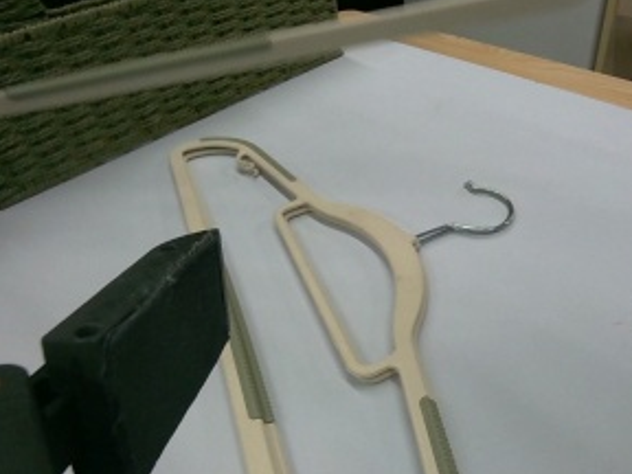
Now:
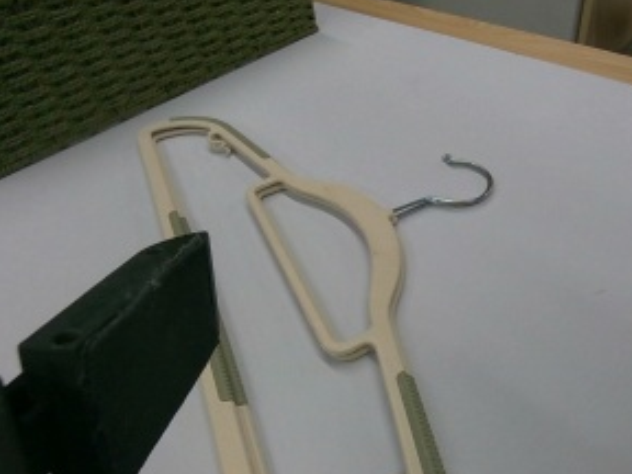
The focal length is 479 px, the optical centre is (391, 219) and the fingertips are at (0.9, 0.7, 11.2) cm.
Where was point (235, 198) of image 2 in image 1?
[263, 219]
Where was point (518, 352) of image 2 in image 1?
[538, 380]
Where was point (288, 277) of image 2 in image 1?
[314, 299]
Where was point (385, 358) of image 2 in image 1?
[408, 383]
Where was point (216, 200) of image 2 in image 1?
[244, 221]
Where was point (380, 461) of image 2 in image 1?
out of view
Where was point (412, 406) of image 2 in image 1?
[434, 431]
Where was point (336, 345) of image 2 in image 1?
[361, 368]
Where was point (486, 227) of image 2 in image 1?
[506, 255]
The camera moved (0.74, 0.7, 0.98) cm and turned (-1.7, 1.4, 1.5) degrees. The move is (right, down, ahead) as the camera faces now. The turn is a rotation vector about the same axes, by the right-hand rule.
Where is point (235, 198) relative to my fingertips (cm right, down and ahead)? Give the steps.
In image 1: (263, 219)
Lens distortion: small
Without the rotation = (263, 219) rotated by (1.7, -1.4, -1.5) degrees = (250, 208)
Parallax in x = 250 − 235 = 15 px
Pixels from centre = 250 − 391 = -141 px
Depth = (focal length × move right − pixels from centre × move ahead) / parallax = (479 × 0.74 − (-141) × 0.98) / 15 = (354.46 − (-138.18)) / 15 = 492.64 / 15 = 32.8 cm
Right of the camera = (x − centre x) × depth / focal length = (235 − 391) × 32.8 / 479 = -10.7 cm
Down from the camera = (y − centre y) × depth / focal length = (198 − 219) × 32.8 / 479 = -1.4 cm
Offset = (right, down, depth) − fingertips = (-10.7, -1.4, 32.8) − (0.9, 0.7, 11.2) = (-11.6, -2.1, 21.6) cm
Would the fingertips close on that exact spot? no
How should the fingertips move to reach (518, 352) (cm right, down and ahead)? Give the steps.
In image 1: (538, 380)
Lens distortion: small
Without the rotation = (538, 380) rotated by (1.7, -1.4, -1.5) degrees = (528, 360)
Parallax in x = 528 − 518 = 10 px
Pixels from centre = 528 − 391 = 137 px
Depth = (focal length × move right − pixels from centre × move ahead) / parallax = (479 × 0.74 − 137 × 0.98) / 10 = (354.46 − 134.26) / 10 = 220.2 / 10 = 22.0 cm
Right of the camera = (x − centre x) × depth / focal length = (518 − 391) × 22.0 / 479 = 5.8 cm
Down from the camera = (y − centre y) × depth / focal length = (352 − 219) × 22.0 / 479 = 6.1 cm
Offset = (right, down, depth) − fingertips = (5.8, 6.1, 22.0) − (0.9, 0.7, 11.2) = (4.9, 5.4, 10.8) cm
Would the fingertips close on that exact spot? no
